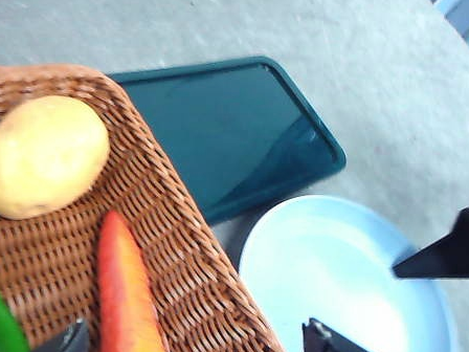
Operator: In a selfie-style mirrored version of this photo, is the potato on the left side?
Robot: No.
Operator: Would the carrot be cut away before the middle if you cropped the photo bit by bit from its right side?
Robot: No.
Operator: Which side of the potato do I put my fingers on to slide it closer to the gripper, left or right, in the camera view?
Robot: Left.
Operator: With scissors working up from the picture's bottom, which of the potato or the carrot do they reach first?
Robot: The carrot.
